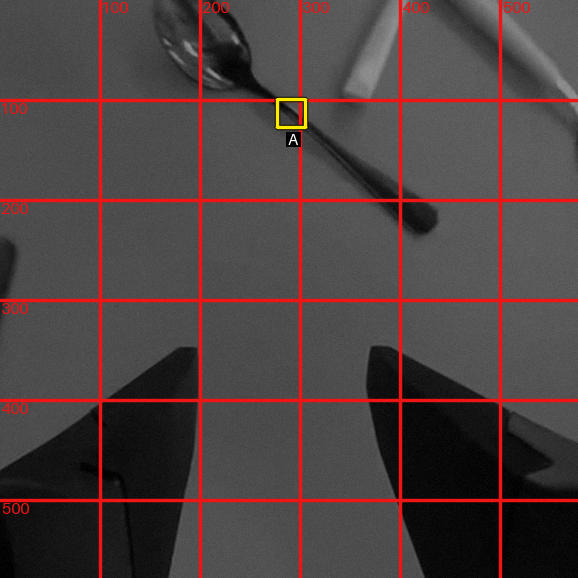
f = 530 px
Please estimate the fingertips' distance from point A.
18.3 centimetres
